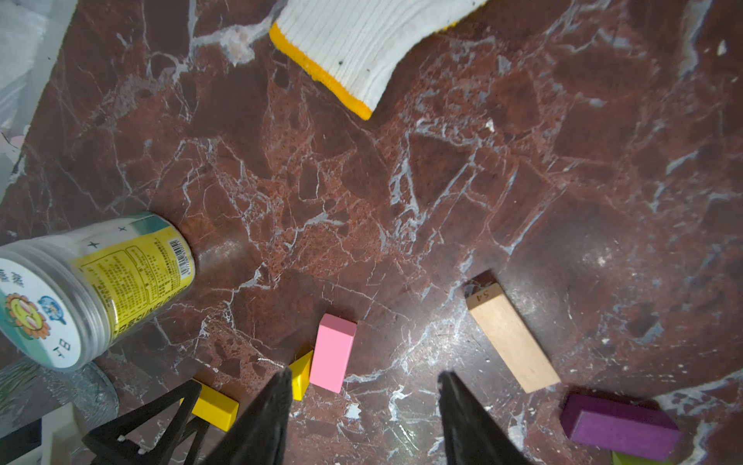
I want to know the distance between the gripper fingertips and the purple block near (x=617, y=427). I need it in inches. A rough figure will do.
Answer: 8
How far from the tips of my gripper is the yellow block near (x=300, y=367)? I need it in inches. A rough figure will do.
Answer: 6
What lateral correction lines the TCP up with the pink block near (x=336, y=331)? I need it in inches. A rough figure will do. Use signs: + is left.
Answer: 1
Moving forward 1.9 inches along where it's aimed, does the hand stay short of the pink block near (x=336, y=331)?
Answer: yes
